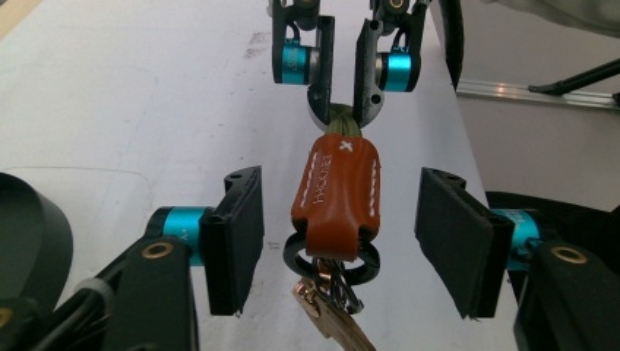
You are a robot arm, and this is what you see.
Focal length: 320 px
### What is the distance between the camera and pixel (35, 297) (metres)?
Approximately 0.189 metres

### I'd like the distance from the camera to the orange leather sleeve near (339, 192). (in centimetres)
Approximately 8.5 centimetres

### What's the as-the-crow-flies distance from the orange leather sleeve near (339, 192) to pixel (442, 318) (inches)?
Approximately 6.5 inches

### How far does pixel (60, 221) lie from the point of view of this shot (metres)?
Approximately 0.226 metres

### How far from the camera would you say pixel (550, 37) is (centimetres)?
Approximately 133.3 centimetres

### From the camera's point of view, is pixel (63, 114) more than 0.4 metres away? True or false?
False

